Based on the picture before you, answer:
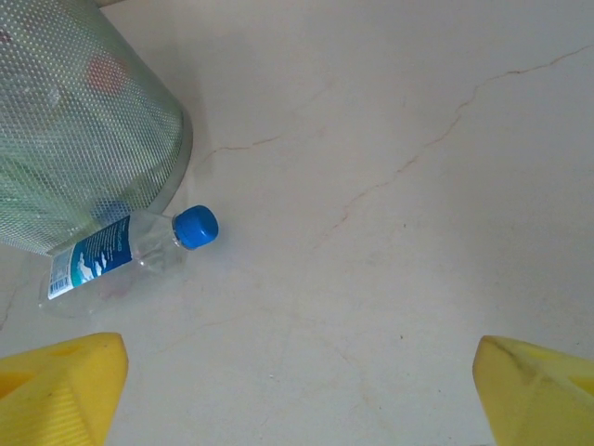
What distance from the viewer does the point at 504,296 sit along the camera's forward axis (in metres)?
0.21

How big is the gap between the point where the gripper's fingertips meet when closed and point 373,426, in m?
0.15

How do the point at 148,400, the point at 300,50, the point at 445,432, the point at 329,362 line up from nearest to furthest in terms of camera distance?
the point at 445,432 < the point at 329,362 < the point at 148,400 < the point at 300,50

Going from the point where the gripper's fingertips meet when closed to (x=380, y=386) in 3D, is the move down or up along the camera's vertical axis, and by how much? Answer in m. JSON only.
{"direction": "down", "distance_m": 0.063}

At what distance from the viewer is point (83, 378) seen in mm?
77

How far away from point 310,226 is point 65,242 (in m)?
0.21

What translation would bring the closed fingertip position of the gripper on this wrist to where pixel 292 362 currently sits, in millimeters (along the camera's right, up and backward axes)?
(-3, -59, -148)

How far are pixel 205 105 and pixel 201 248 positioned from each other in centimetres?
17.0

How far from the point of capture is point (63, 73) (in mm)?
246

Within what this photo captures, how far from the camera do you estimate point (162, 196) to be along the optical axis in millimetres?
349

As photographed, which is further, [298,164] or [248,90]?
[248,90]

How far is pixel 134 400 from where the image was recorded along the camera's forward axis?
0.28 m

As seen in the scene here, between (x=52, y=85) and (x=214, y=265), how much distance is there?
170 millimetres

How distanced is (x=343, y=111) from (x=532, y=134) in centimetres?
14.1

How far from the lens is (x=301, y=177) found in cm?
30.2

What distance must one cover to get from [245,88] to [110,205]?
0.18 metres

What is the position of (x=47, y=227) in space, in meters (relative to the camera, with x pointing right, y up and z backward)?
(-0.202, -0.003, -0.295)

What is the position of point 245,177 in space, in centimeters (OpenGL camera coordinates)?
(-4.4, 4.0, -32.6)

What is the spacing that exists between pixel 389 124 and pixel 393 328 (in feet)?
0.52

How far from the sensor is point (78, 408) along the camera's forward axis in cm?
7.6

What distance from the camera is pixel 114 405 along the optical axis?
91 millimetres

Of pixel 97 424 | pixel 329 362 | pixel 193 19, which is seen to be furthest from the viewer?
pixel 193 19

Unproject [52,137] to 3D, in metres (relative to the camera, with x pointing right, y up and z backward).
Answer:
(-0.176, 0.062, -0.262)

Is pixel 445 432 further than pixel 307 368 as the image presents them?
No

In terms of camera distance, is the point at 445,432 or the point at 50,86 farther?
the point at 50,86

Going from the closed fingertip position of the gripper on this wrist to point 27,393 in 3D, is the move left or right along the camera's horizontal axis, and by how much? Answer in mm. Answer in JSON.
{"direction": "left", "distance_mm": 48}

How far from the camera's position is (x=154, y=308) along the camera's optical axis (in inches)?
12.15
